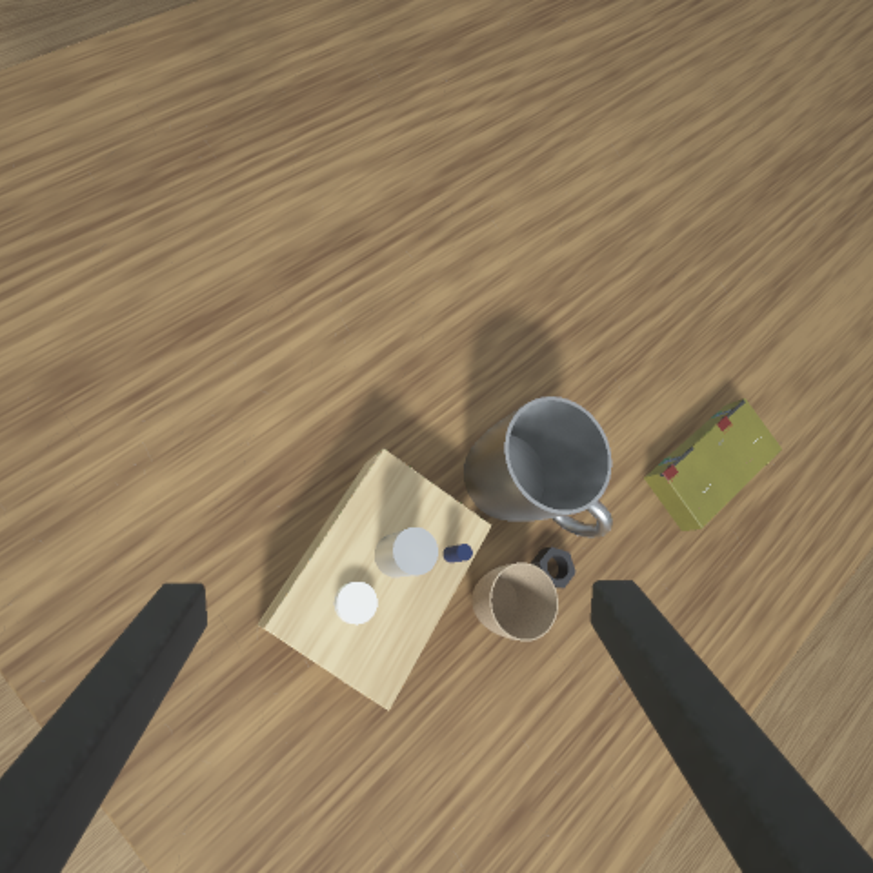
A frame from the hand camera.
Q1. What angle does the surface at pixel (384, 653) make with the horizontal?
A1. 0°

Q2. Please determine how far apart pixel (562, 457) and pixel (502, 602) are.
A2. 4.3 inches

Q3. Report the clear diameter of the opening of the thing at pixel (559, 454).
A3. 2.8 inches

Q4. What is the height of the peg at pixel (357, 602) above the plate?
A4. 0.3 inches

